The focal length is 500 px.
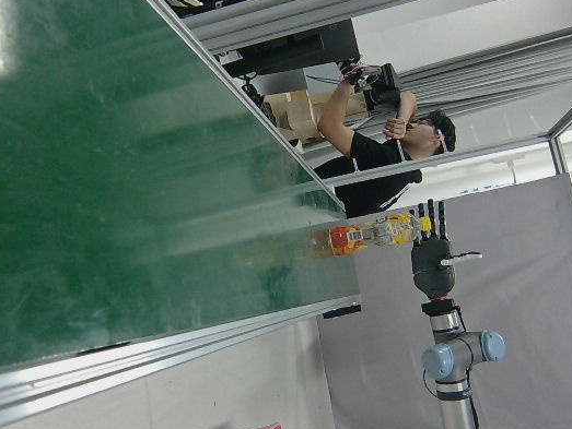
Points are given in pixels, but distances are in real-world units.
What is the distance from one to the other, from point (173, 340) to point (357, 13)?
0.506m

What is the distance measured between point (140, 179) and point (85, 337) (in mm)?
108

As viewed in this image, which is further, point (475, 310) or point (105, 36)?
point (475, 310)

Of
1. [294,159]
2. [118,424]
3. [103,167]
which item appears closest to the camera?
[103,167]

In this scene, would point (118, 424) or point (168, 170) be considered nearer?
point (168, 170)

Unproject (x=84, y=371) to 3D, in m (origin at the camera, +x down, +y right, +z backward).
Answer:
(0.069, -0.088, -0.227)

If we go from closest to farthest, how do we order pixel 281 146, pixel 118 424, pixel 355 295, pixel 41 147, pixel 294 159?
pixel 41 147 → pixel 118 424 → pixel 281 146 → pixel 294 159 → pixel 355 295

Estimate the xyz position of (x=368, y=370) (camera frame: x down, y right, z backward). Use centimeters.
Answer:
(52.8, 27.7, -170.4)

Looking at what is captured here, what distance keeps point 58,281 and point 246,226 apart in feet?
0.978

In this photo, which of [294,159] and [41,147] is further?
[294,159]

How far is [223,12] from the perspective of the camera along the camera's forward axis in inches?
25.24

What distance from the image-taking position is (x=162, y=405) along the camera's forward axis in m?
0.687

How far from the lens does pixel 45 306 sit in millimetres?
207

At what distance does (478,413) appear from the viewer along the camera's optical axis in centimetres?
161.0

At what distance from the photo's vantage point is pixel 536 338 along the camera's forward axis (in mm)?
1583

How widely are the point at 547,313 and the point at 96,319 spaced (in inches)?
65.00

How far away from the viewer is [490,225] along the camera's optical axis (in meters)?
1.668

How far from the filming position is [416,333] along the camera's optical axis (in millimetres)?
1676

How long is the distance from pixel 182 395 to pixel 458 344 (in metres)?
0.749

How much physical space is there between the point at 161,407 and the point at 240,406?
0.288 metres

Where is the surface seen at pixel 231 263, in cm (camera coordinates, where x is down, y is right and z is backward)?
(4.3, -4.8, -44.4)

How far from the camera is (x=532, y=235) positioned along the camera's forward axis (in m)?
1.625

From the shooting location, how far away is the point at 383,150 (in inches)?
78.48
